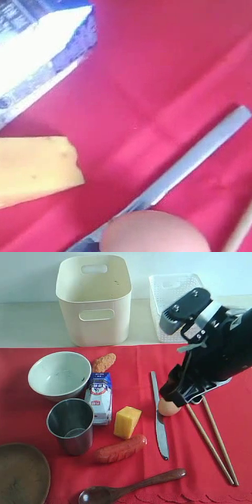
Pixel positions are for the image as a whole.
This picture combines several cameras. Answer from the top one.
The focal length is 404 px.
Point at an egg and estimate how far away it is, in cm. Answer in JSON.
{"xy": [155, 248], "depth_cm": 20.7}
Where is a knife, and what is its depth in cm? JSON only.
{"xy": [155, 191], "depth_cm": 24.7}
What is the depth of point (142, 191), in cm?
25.0
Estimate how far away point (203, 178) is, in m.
0.249
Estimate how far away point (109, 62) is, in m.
0.268
